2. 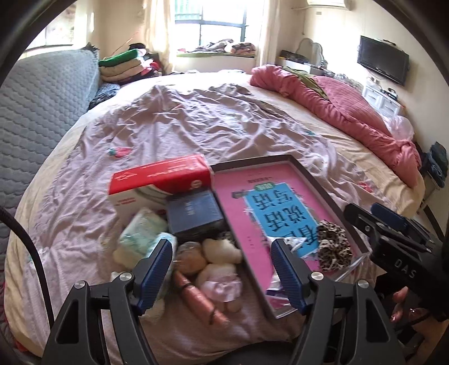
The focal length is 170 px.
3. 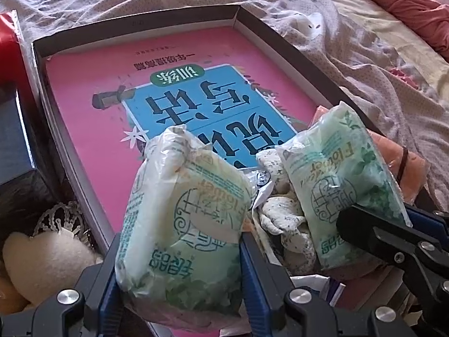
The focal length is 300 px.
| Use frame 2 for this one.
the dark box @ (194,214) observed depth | 0.241 metres |
